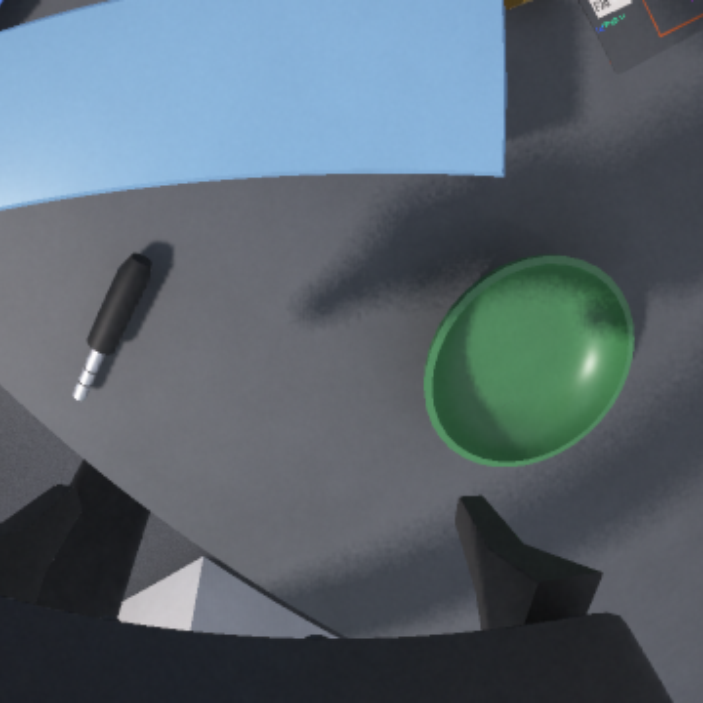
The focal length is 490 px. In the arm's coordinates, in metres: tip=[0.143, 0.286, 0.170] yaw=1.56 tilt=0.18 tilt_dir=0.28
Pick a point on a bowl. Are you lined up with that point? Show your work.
Bowl: pixel (528, 360)
Going straight down, the gripper lands at: (271, 368)
Gap right in the image ≈ 0.109 m
Gap up in the image ≈ 0.003 m
Image right, in the arm's axes = (cos(yaw), sin(yaw)) = (cos(1.56), sin(1.56)) = (0.011, 1.000)
Image up, in the arm's axes = (-sin(yaw), cos(yaw)) = (-1.000, 0.011)
Move = gap right × image right + gap up × image up = 0.109 × (0.011, 1.000) + 0.003 × (-1.000, 0.011) = (-0.002, 0.109) m
New position = tip + move = (0.143, 0.286) + (-0.002, 0.109) = (0.141, 0.395) m
Distance to move = √((-0.002)² + 0.109²) = 0.109 m
Lined up (within 0.02 m)? 0.109 ≥ 0.02, so no
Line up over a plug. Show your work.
Plug: pixel (114, 317)
Going straight down, the gripper lands at: (271, 368)
Gap right in the image ≈ -0.057 m
Gap up in the image ≈ 0.029 m
Image right, in the arm's axes = (cos(yaw), sin(yaw)) = (cos(1.56), sin(1.56)) = (0.011, 1.000)
Image up, in the arm's axes = (-sin(yaw), cos(yaw)) = (-1.000, 0.011)
Move = gap right × image right + gap up × image up = -0.057 × (0.011, 1.000) + 0.029 × (-1.000, 0.011) = (-0.030, -0.057) m
New position = tip + move = (0.143, 0.286) + (-0.030, -0.057) = (0.113, 0.229) m
Distance to move = √((-0.030)² + (-0.057)²) = 0.064 m
Lined up already (within 0.02 m)? 0.064 ≥ 0.02, so no
